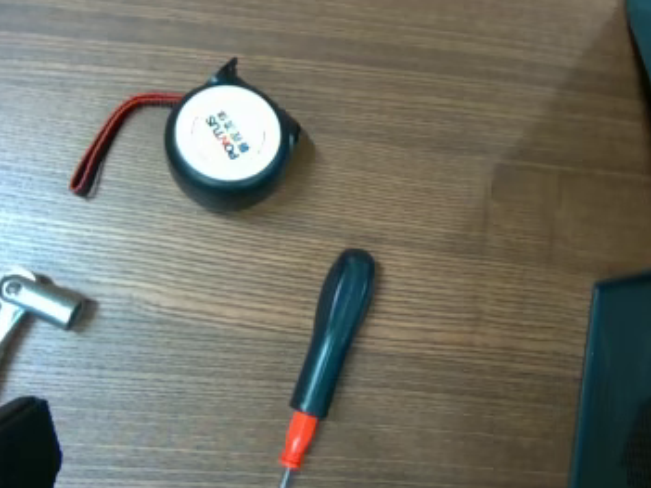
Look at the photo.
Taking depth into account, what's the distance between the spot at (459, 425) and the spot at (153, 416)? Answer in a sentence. The distance is about 13.9 centimeters.
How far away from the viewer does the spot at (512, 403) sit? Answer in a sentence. I'd estimate 28.9 centimeters.
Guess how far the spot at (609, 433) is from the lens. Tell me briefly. Depth: 26.2 centimeters.
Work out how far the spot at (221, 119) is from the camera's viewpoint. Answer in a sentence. It's 25.7 centimeters away.
